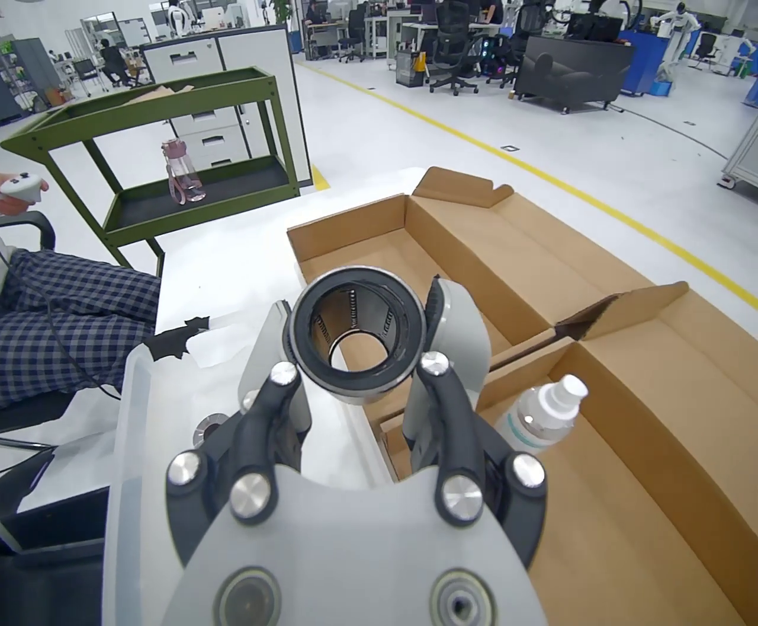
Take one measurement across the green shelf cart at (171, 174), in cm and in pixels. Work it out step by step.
True size ≈ 65.6 cm
Opposite edges: (70, 200), (289, 146)
Size in the image = √((289 - 70)² + (200 - 146)²) = 226 px
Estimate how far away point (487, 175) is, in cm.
191.8
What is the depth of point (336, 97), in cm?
358.3
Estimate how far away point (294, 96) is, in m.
1.65
